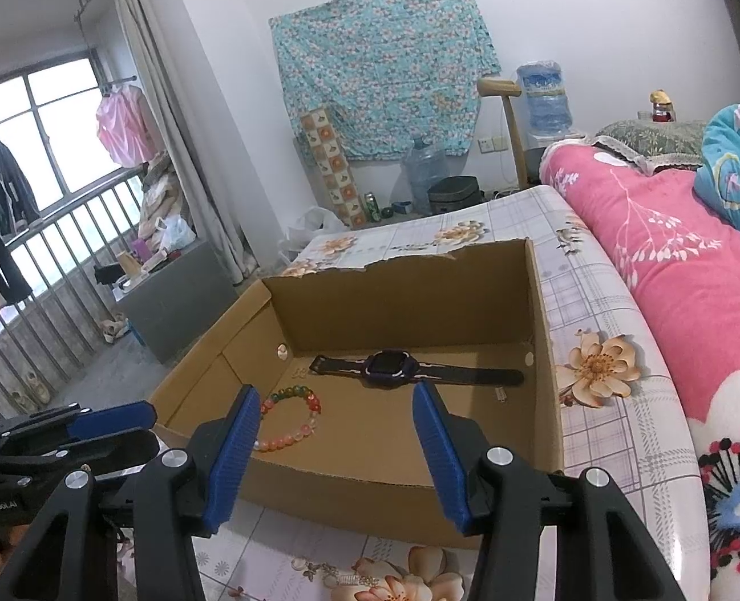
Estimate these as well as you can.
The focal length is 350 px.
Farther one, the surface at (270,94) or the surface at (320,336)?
The surface at (270,94)

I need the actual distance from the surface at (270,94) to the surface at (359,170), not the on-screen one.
0.77 m

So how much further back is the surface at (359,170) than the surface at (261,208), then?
0.29 m

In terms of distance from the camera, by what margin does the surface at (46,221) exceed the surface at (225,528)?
1.35 m

